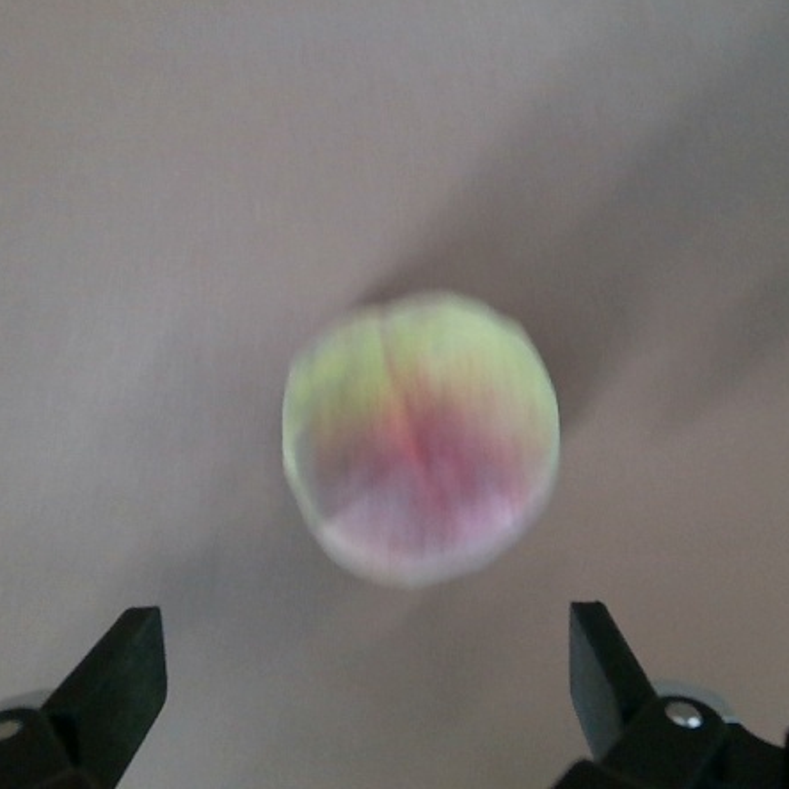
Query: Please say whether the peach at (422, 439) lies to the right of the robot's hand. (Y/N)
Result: Y
